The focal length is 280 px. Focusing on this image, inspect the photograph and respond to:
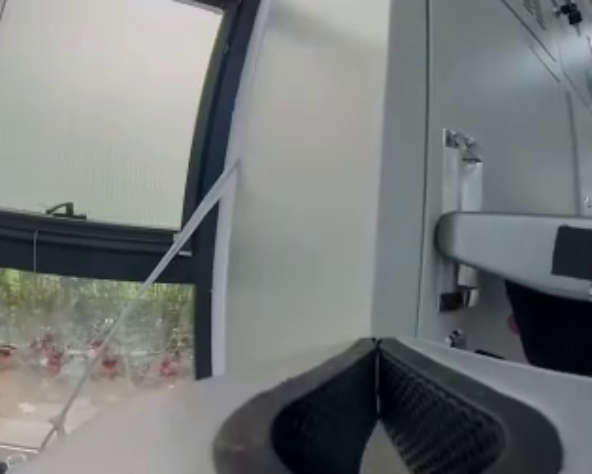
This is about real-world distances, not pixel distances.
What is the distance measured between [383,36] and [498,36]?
0.471 feet

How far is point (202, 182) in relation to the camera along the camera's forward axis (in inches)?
30.54

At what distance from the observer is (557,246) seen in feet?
0.268

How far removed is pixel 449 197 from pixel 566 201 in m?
0.220

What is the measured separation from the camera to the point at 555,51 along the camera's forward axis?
0.225 meters

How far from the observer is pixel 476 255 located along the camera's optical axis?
0.114 meters

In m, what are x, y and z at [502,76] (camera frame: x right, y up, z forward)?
(0.161, 0.130, 0.166)

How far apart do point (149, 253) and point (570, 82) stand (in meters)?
0.920

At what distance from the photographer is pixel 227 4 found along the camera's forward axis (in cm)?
76.2

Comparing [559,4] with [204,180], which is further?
[204,180]

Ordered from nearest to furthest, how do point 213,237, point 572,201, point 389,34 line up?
point 389,34, point 572,201, point 213,237

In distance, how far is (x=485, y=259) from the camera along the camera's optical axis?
0.358ft

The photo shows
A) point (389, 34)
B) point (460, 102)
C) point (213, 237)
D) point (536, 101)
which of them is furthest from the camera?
point (213, 237)

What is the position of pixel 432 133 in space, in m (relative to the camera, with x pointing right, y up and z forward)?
(0.074, 0.057, 0.137)

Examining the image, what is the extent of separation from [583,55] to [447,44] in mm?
521

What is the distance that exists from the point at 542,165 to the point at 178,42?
0.988m

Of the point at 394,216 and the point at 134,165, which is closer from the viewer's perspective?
the point at 394,216

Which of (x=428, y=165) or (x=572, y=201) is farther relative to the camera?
(x=572, y=201)

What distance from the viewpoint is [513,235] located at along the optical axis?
98 millimetres

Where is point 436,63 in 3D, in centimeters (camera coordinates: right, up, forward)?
(8.0, 10.5, 13.7)

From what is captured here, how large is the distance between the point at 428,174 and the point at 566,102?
1.026 feet

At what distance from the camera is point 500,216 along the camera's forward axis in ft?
0.342

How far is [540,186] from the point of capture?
0.629 feet
